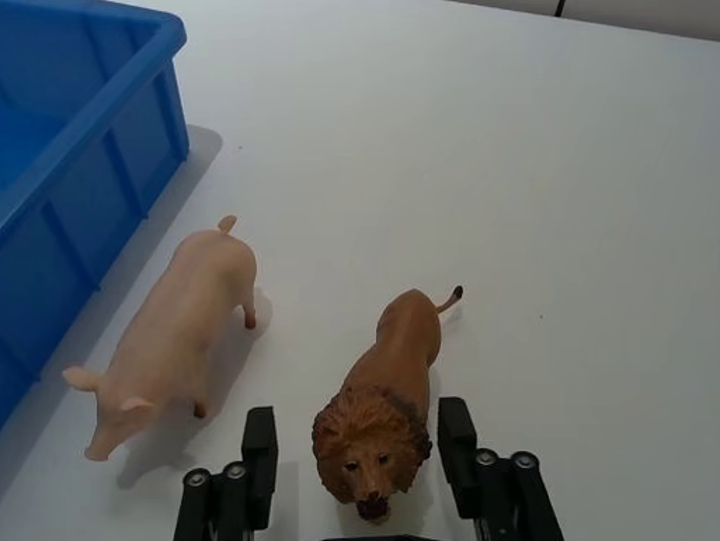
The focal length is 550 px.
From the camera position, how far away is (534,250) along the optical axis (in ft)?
0.909

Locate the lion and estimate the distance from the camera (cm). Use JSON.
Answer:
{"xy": [400, 352], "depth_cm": 18.0}

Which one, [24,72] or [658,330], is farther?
[24,72]

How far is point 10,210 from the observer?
180 millimetres

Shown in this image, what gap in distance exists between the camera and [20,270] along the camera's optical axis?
191 millimetres

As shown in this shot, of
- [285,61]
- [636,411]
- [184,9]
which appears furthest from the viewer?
[184,9]

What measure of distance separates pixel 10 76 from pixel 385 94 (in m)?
0.219

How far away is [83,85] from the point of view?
0.973 feet

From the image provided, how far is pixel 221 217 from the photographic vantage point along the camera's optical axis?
27.9 cm

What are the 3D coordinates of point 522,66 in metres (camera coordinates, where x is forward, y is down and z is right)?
(0.385, -0.140, 0.112)

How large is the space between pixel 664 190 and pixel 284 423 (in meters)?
0.244

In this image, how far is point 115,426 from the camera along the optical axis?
171 millimetres

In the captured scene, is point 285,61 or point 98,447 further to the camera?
point 285,61

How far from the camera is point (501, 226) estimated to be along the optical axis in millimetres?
286

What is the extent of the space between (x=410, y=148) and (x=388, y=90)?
0.192ft

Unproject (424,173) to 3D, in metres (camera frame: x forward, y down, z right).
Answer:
(0.310, -0.054, 0.036)

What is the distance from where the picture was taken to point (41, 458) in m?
0.195

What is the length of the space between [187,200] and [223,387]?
0.369 ft
